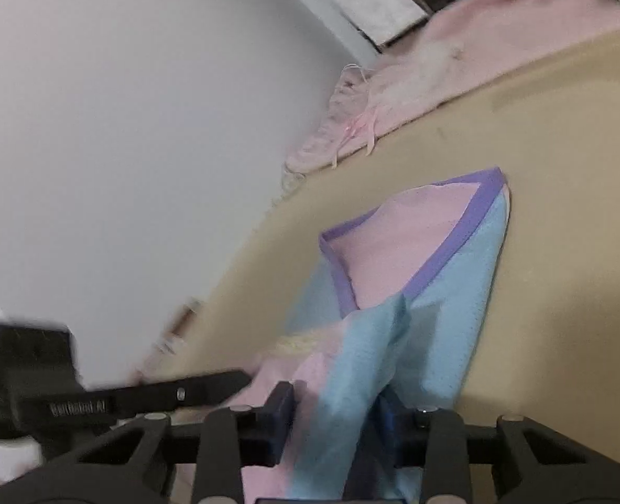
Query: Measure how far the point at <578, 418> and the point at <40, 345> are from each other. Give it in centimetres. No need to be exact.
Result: 32 cm.
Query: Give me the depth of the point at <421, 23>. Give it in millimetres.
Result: 610 mm.
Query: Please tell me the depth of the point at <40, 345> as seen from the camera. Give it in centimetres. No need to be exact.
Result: 24 cm.
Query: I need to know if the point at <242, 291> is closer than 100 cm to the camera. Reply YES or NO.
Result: YES.
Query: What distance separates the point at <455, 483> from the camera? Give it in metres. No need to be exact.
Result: 0.06 m.
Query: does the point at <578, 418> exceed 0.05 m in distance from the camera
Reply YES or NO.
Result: YES.
